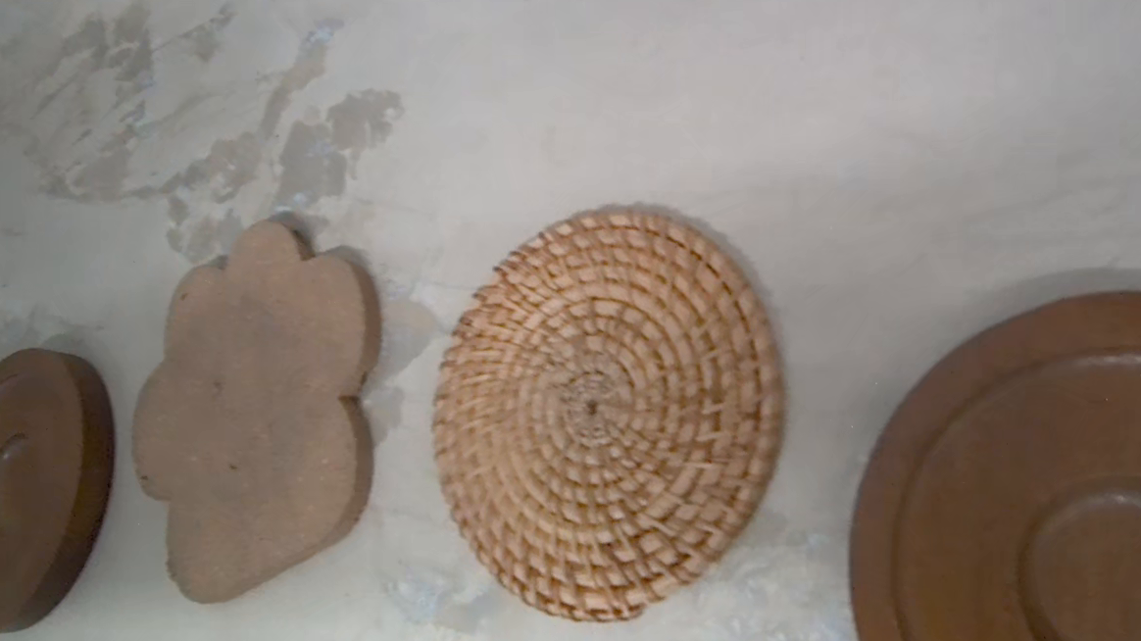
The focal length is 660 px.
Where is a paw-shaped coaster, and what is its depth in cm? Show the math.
Location: (252, 446)
Endpoints: (243, 591), (265, 221)
Size in pixels = sqrt((265 - 243)^2 + (591 - 221)^2) = 371 px
True size ≈ 12.4 cm
Depth = focal length * true size / size in pixels = 660 * 12.4 / 371 = 22.1 cm
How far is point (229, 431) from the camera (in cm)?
23.5
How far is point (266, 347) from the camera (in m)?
0.236
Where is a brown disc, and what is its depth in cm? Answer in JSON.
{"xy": [24, 470], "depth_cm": 27.9}
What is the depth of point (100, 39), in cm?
33.8
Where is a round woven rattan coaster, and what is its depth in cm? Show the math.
Location: (612, 392)
Endpoints: (510, 255), (705, 567)
Size in pixels = sqrt((705 - 510)^2 + (567 - 255)^2) = 368 px
True size ≈ 10.4 cm
Depth = focal length * true size / size in pixels = 660 * 10.4 / 368 = 18.7 cm
